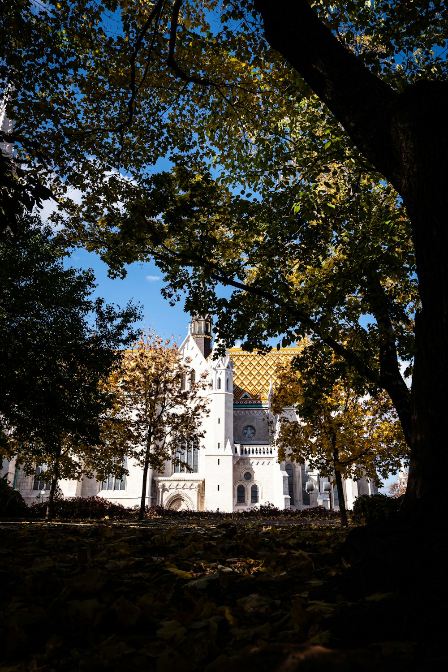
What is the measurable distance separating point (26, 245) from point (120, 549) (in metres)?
13.5

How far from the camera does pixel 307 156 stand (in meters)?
8.98

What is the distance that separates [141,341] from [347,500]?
90.1ft

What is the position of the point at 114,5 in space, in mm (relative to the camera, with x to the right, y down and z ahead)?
(-1989, -5976, 7250)

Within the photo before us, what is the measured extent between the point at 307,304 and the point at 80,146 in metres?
6.49

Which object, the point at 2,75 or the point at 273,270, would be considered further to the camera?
the point at 273,270

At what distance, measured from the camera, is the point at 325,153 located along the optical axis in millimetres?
8469

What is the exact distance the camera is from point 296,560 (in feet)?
12.8

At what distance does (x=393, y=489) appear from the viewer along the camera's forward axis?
74188 millimetres

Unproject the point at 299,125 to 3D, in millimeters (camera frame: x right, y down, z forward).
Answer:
(1992, -5530, 10516)

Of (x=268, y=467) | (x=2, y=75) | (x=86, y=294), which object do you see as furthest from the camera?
(x=268, y=467)

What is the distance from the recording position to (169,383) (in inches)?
917

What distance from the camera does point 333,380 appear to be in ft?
34.1

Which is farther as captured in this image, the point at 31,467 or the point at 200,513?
the point at 200,513

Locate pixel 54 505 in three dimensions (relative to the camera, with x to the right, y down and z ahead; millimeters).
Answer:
(-10509, 10537, 24906)

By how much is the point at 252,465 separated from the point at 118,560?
1599 inches

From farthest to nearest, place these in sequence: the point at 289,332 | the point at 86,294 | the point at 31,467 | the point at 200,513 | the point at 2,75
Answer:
the point at 200,513
the point at 31,467
the point at 86,294
the point at 289,332
the point at 2,75

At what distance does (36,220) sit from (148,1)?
9.69m

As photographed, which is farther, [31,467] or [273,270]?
[31,467]

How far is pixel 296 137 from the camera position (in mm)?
10539

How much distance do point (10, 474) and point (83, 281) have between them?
29.9 m

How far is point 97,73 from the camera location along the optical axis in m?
9.18

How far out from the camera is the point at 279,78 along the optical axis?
8.98m
